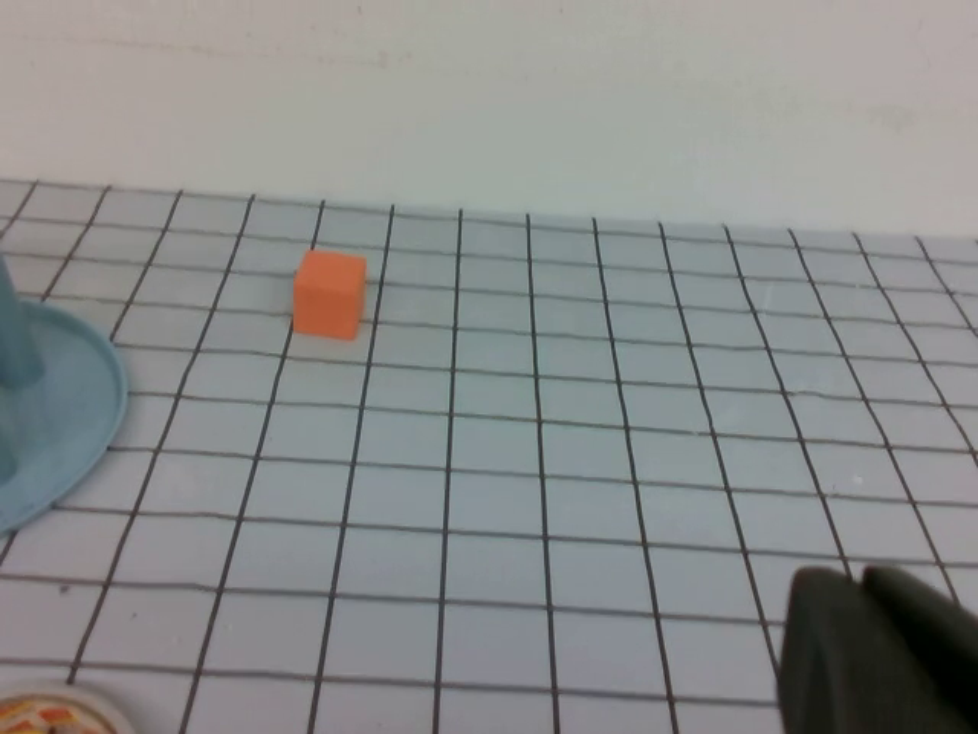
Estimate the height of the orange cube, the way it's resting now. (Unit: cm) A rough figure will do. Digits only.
3
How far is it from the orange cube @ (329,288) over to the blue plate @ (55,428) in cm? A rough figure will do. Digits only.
16
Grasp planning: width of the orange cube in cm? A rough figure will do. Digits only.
4
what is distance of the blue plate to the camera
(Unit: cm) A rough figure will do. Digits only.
46
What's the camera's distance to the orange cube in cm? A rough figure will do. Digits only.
52
